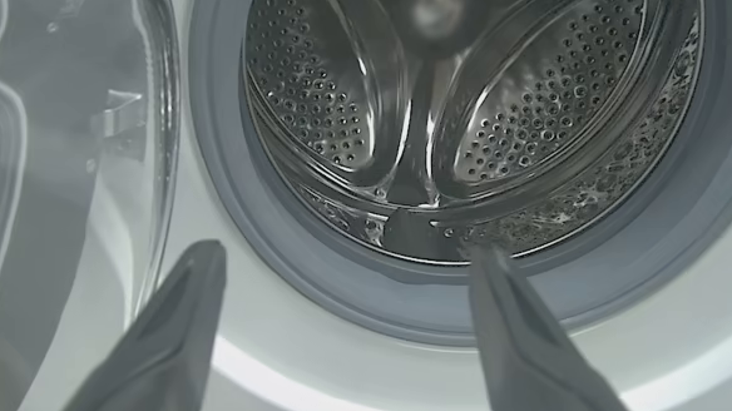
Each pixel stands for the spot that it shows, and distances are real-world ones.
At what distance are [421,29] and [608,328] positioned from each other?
0.344 metres

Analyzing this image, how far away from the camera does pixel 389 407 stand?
0.422 meters

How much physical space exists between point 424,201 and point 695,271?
0.345m

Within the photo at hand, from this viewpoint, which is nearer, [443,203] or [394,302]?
[394,302]

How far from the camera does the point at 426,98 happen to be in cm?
63.3

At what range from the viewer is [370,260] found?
0.396m

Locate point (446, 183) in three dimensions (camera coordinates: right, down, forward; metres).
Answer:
(0.086, -0.024, 0.668)

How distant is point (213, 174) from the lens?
13.24 inches

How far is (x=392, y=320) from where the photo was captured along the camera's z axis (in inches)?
15.33

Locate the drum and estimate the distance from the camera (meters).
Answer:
(466, 33), 0.601 meters

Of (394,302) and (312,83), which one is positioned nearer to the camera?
(394,302)

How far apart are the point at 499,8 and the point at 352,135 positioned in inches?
7.82

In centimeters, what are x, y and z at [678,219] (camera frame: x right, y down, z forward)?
(17.8, 0.8, 35.0)

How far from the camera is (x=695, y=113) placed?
0.345 meters

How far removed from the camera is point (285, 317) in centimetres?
39.0

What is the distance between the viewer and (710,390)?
38.2 cm

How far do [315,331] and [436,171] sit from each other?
31.2cm
